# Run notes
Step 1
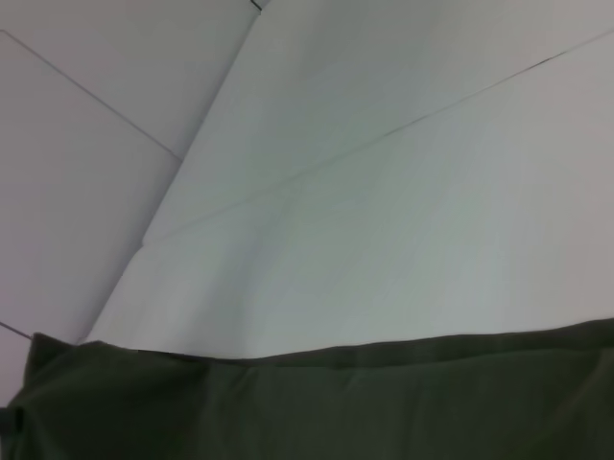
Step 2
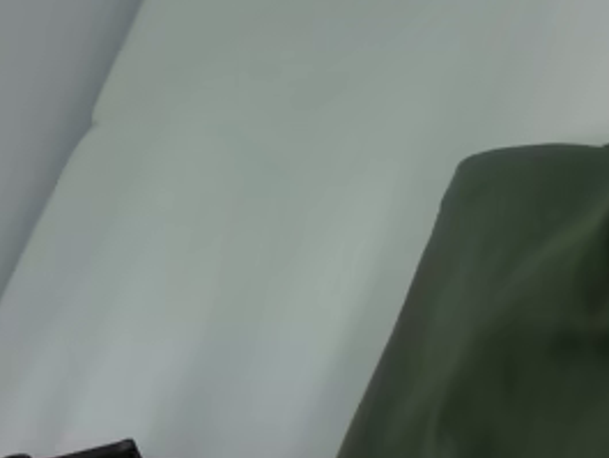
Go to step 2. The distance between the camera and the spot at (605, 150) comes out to 41.6 centimeters.
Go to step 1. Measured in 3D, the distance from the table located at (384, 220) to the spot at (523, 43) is 17.4 centimeters.
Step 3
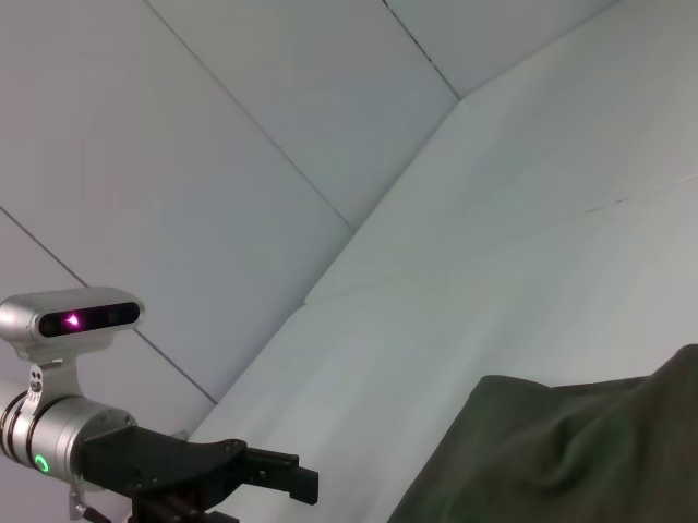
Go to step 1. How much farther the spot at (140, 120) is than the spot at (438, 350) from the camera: 70.3 centimeters.
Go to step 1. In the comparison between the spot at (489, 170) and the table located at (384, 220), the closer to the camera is the spot at (489, 170).
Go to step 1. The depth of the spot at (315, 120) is 68.7 centimeters.
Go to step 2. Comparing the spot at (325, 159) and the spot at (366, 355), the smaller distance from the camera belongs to the spot at (366, 355).
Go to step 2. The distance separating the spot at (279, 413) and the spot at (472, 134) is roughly 13.4 centimeters.
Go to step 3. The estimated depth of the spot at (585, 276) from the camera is 52.5 centimeters.
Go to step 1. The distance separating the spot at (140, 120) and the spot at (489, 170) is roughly 78.4 centimeters.
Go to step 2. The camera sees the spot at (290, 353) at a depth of 58.1 centimeters.
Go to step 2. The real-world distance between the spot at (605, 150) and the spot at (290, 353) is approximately 20.3 centimeters.
